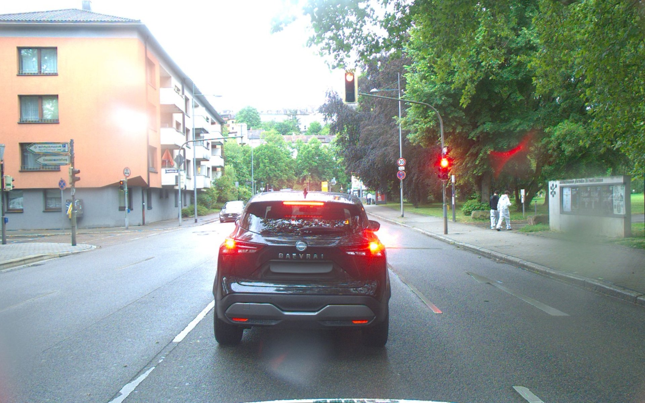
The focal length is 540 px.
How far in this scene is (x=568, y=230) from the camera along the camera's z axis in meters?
19.4

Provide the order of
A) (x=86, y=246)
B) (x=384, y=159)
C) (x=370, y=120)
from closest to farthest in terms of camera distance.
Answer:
(x=86, y=246) → (x=384, y=159) → (x=370, y=120)

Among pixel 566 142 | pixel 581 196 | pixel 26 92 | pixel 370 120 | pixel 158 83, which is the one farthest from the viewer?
pixel 370 120

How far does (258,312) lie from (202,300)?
357 centimetres

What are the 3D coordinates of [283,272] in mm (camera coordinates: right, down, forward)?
(-415, 669, 5115)

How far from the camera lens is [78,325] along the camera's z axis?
6.90 metres

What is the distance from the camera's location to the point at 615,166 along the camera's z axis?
37.2m

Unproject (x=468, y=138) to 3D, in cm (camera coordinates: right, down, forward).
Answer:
(888, -358, 3435)

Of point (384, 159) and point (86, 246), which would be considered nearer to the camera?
point (86, 246)

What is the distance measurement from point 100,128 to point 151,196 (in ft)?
20.2

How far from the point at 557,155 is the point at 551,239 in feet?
49.6

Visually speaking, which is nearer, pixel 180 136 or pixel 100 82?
pixel 100 82

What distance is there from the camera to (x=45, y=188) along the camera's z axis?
3297cm

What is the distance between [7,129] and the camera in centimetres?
3281

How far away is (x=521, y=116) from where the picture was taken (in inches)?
1261

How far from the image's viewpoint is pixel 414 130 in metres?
35.8

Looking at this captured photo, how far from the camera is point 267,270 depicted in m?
5.12

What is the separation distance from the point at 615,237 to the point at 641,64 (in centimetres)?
514

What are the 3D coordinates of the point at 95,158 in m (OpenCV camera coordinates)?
(-14.18, -2.33, 33.18)

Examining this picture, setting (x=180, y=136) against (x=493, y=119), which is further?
(x=180, y=136)

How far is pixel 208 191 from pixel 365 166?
16.9 meters

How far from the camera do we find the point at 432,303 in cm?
832

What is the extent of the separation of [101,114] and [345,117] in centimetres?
3458
